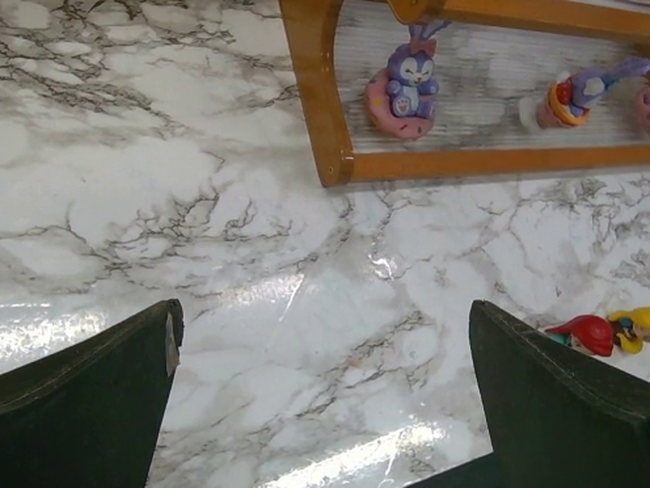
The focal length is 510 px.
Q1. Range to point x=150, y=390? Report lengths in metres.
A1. 0.128 m

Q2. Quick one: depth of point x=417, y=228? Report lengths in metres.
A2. 0.421 m

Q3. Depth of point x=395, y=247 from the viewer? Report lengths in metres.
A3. 0.407 m

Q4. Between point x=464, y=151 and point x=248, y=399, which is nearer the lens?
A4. point x=248, y=399

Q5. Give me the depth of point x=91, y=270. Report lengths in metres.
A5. 0.316 m

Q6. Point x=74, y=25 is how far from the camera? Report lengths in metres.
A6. 0.355 m

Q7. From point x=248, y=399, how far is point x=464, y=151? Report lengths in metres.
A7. 0.266 m

